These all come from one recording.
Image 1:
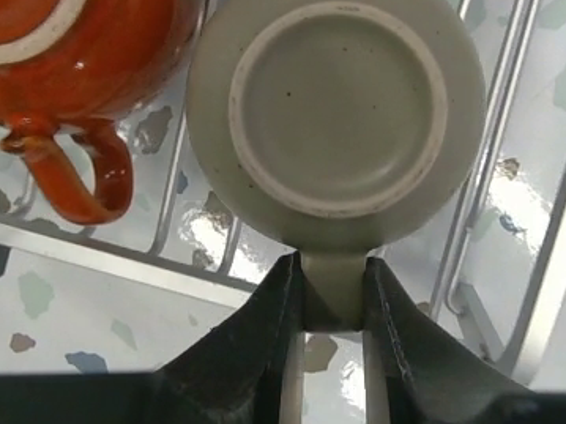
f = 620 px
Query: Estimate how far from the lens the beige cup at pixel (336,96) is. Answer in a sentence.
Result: The beige cup at pixel (336,96) sits 0.114 m from the camera.
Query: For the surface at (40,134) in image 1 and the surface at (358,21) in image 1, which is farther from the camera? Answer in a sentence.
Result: Between the surface at (40,134) in image 1 and the surface at (358,21) in image 1, the greater distance from the camera belongs to the surface at (40,134) in image 1.
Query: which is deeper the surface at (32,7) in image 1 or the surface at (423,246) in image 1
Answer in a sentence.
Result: Of the pair the surface at (32,7) in image 1 and the surface at (423,246) in image 1, the one farther out is the surface at (423,246) in image 1.
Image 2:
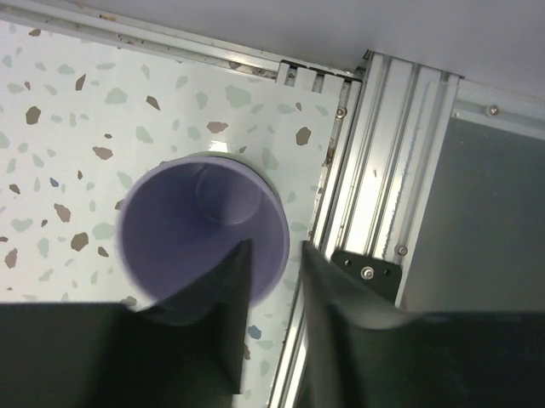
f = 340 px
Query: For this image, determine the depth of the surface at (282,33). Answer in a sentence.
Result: Relative to the camera, the surface at (282,33) sits at a depth of 0.328 m.
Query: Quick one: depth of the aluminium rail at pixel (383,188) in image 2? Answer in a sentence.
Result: Along the camera's viewing axis, the aluminium rail at pixel (383,188) in image 2 is 0.337 m out.
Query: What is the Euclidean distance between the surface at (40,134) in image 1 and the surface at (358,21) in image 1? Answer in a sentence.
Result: The distance of the surface at (40,134) in image 1 from the surface at (358,21) in image 1 is about 0.091 m.
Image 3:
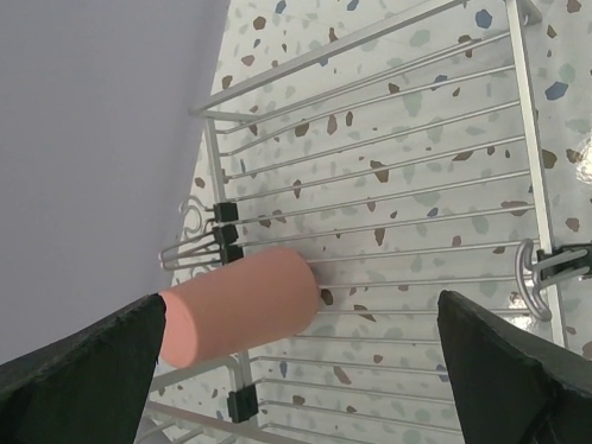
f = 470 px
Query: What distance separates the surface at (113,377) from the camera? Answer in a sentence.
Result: In this image, the depth of the surface at (113,377) is roughly 0.113 m.
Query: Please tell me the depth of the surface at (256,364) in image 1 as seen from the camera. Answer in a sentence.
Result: Seen from the camera, the surface at (256,364) in image 1 lies at a depth of 0.084 m.
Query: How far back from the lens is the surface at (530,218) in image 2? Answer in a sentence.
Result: The surface at (530,218) in image 2 lies at roughly 0.337 m from the camera.
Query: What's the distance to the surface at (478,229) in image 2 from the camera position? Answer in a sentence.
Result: From where the picture was taken, the surface at (478,229) in image 2 is about 0.338 m away.
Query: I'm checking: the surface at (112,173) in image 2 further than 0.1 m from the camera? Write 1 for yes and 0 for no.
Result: 1
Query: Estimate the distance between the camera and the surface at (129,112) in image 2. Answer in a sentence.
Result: The estimated depth of the surface at (129,112) in image 2 from the camera is 0.337 m.
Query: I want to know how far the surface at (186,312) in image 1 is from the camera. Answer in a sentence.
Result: From the look of it, the surface at (186,312) in image 1 is 0.262 m from the camera.
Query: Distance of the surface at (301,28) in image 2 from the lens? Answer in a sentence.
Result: The distance from the camera to the surface at (301,28) in image 2 is 0.312 m.
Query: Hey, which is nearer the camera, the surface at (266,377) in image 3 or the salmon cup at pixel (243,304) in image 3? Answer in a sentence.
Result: In the comparison between the surface at (266,377) in image 3 and the salmon cup at pixel (243,304) in image 3, the closer to the camera is the salmon cup at pixel (243,304) in image 3.
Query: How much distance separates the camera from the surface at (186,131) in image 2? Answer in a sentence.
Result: The surface at (186,131) in image 2 has a depth from the camera of 0.338 m.
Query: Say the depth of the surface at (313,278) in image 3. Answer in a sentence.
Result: The surface at (313,278) in image 3 is at a depth of 0.422 m.
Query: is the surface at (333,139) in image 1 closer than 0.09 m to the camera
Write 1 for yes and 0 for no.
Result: 0
